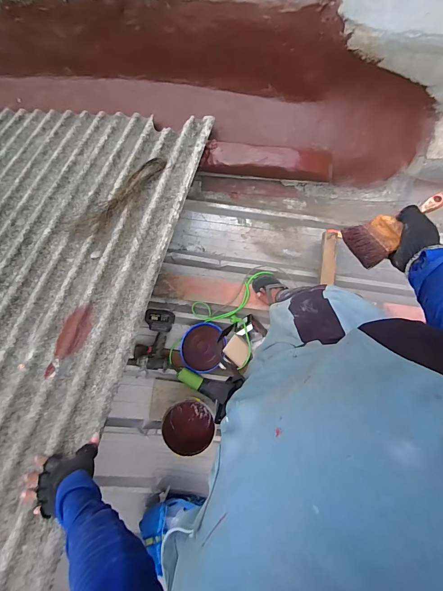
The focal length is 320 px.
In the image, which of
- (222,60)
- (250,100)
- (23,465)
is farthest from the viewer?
(250,100)

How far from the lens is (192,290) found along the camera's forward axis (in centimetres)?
138.0

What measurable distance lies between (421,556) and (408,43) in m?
1.366

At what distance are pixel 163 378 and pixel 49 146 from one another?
105.8 centimetres

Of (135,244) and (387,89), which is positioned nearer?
(135,244)

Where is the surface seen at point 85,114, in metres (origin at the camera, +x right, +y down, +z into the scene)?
(-0.567, -0.757, 1.326)

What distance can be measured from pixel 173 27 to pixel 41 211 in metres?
0.770

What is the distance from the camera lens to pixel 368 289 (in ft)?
4.587

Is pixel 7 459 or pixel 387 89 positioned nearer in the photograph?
pixel 7 459

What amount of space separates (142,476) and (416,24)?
1933 millimetres

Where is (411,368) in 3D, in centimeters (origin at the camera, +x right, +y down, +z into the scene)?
(11.8, 4.5, 19.7)

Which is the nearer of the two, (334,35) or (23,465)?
(23,465)

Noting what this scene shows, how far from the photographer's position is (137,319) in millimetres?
808

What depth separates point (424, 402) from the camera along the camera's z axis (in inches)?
6.69

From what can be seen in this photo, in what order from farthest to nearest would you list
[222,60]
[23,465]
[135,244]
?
[222,60], [135,244], [23,465]

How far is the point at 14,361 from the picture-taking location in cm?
79.6

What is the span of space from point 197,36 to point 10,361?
119.5 centimetres

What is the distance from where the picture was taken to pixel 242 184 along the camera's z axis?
146.0 cm

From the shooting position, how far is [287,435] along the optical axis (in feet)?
0.707

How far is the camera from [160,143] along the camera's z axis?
1.185 m

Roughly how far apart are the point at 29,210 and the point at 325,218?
1164 mm

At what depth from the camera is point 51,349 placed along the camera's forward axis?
31.62 inches

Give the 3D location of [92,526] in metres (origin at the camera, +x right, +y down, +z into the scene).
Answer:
(-0.189, 0.337, 0.463)
